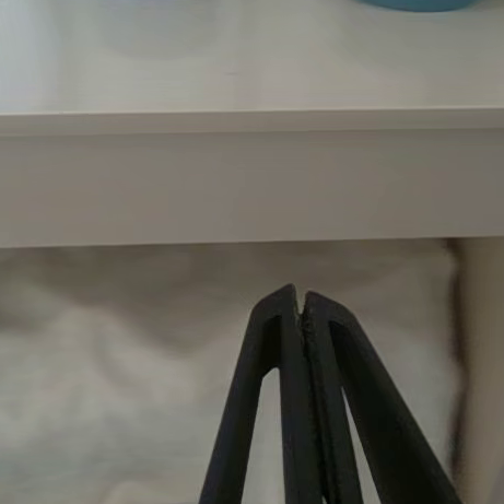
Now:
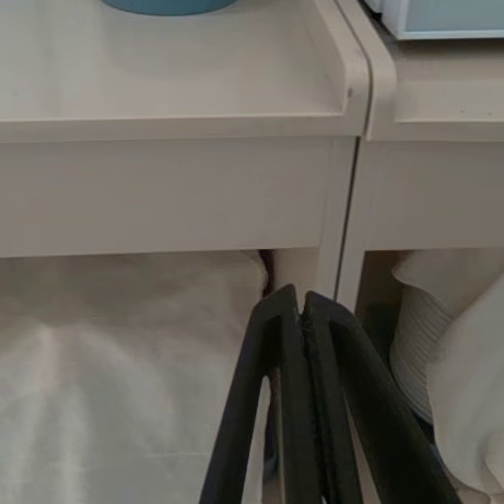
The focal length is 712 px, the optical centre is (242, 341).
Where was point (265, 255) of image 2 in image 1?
[455, 245]
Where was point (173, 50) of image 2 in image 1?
[447, 45]
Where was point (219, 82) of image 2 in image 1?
out of view
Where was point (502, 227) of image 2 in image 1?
out of view
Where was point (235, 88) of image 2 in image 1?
out of view
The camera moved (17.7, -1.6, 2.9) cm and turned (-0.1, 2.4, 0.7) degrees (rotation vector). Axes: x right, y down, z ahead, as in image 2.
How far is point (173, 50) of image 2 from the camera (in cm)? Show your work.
In image 1: (447, 45)
Lens distortion: small
Corrected for the turn = (447, 45) rotated by (0.1, -2.4, -0.7) degrees = (412, 45)
Disparity in x = 412 - 173 = 239 px
Pixels from centre = 412 - 242 = 170 px
Depth = (focal length * move right - pixels from centre * move ahead) / disparity = (712 * 17.7 - 170 * 2.9) / 239 = (12602.4 - 493) / 239 = 12109.4 / 239 = 50.7 cm
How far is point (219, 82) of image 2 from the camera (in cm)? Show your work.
In image 1: out of view, so can't triangulate
Depth by eye ≈ 46.6 cm
